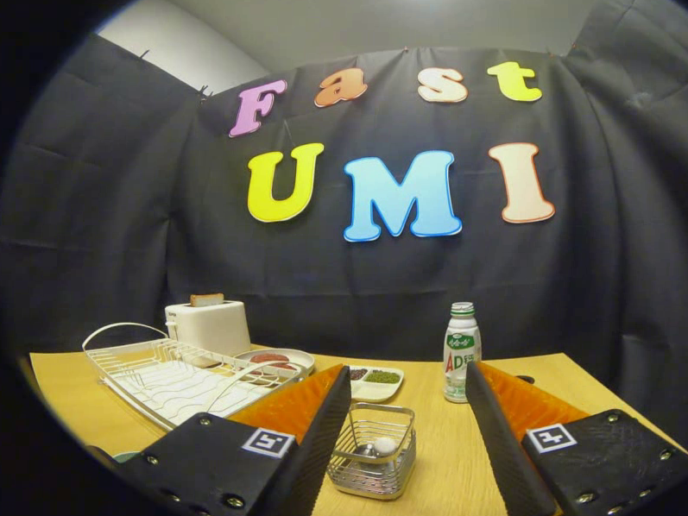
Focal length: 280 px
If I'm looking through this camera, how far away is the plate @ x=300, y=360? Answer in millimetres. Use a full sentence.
The z-distance from the camera to the plate @ x=300, y=360 is 656 mm.
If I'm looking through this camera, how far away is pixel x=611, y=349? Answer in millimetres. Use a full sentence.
The z-distance from the camera to pixel x=611, y=349 is 480 mm.
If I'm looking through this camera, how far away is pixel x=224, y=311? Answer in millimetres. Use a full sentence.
The z-distance from the camera to pixel x=224, y=311 is 669 mm.
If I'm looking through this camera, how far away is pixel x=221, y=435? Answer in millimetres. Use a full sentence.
The z-distance from the camera to pixel x=221, y=435 is 69 mm.
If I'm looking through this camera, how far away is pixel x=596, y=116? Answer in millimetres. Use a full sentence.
The z-distance from the camera to pixel x=596, y=116 is 536 mm.
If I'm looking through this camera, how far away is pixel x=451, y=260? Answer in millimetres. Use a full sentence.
The z-distance from the camera to pixel x=451, y=260 is 734 mm.
